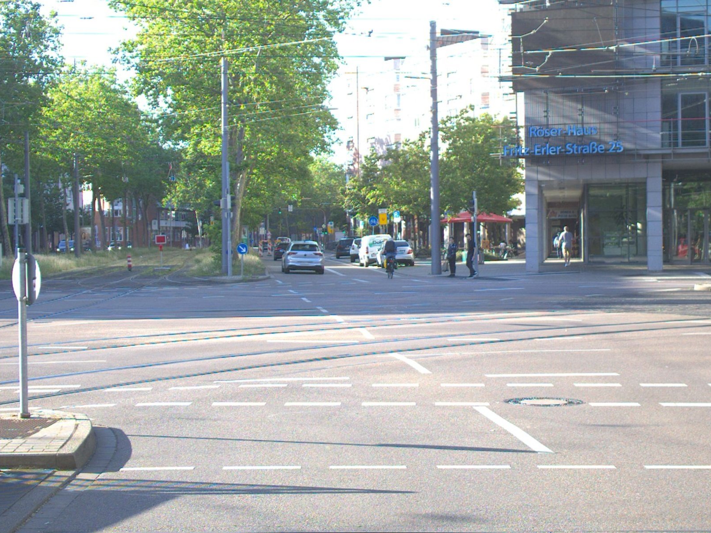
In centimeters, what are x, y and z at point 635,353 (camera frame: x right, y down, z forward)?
(364, 113, 1980)

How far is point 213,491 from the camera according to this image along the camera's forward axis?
9288 millimetres

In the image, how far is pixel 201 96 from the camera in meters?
66.7

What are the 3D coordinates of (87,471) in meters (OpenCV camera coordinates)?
(-1.78, 1.35, 10.14)

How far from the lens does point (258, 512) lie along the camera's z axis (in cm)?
863

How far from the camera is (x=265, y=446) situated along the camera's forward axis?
37.7 feet

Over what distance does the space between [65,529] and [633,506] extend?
126 inches

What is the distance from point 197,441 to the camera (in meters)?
11.8

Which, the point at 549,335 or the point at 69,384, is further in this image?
the point at 549,335

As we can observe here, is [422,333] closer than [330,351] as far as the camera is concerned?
No

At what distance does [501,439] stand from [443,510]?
3252 mm

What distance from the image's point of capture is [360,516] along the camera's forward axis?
855cm

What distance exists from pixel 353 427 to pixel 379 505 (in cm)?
375

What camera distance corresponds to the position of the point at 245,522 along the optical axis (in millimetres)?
8332

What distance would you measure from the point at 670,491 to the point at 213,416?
16.5 feet

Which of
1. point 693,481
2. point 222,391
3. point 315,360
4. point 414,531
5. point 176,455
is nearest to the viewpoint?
point 414,531

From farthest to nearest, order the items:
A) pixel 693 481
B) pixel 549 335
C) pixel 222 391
pixel 549 335, pixel 222 391, pixel 693 481

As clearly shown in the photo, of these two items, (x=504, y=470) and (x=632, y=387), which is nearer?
(x=504, y=470)

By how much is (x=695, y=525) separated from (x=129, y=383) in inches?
385

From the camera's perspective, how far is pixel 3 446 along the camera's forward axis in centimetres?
996

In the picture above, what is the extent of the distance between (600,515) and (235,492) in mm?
2266

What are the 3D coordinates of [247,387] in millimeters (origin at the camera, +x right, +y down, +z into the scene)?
(-1139, 1275, 16103)

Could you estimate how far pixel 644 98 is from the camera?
6282 centimetres
